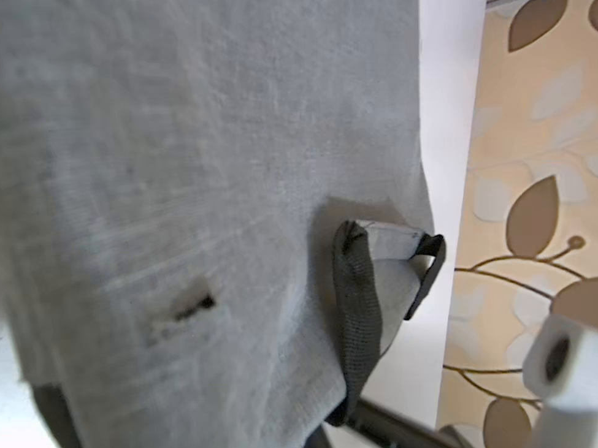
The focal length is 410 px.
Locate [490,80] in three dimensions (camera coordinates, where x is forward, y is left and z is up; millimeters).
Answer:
(736, -279, 200)

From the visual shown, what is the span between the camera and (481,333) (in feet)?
2.188

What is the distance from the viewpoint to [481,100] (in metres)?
0.737

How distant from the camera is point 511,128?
2.322 ft

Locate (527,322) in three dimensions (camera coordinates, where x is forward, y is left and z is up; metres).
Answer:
(0.645, -0.305, -0.132)

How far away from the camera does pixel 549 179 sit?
67.0 cm

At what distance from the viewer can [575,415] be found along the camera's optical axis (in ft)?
0.605

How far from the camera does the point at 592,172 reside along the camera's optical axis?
0.651m

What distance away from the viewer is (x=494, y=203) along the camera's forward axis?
27.47 inches

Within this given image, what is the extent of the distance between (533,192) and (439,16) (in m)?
0.288

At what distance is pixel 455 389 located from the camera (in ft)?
2.182

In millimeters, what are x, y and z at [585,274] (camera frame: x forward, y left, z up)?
(628, -359, -67)

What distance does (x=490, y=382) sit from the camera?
25.49 inches
